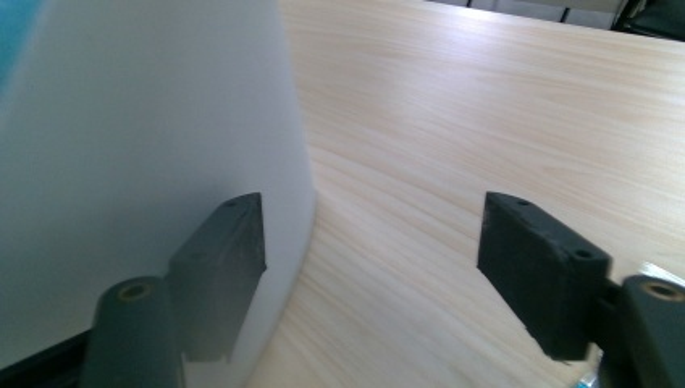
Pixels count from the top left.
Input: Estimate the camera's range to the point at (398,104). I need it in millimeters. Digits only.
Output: 251
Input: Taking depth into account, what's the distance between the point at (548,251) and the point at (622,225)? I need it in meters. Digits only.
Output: 0.130
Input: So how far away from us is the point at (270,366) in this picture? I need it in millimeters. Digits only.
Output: 144
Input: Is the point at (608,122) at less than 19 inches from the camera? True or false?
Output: True.
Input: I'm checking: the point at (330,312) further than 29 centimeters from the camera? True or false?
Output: False.
